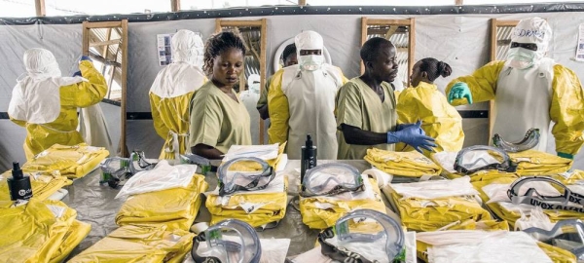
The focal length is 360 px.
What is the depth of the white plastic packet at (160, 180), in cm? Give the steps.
Opposite edges: (122, 186), (196, 170)
Real size ≈ 31.1 cm
Size in the image = √((196 - 122)² + (186 - 170)²) = 76 px
Depth = focal length · real size / size in the image = 360 · 31.1 / 76 = 147.3 cm
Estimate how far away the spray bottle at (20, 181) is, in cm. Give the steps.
Opposite edges: (15, 161), (22, 200)
Real size ≈ 14.2 cm
Size in the image = √((22 - 15)² + (200 - 161)²) = 40 px
Depth = focal length · real size / size in the image = 360 · 14.2 / 40 = 127.8 cm
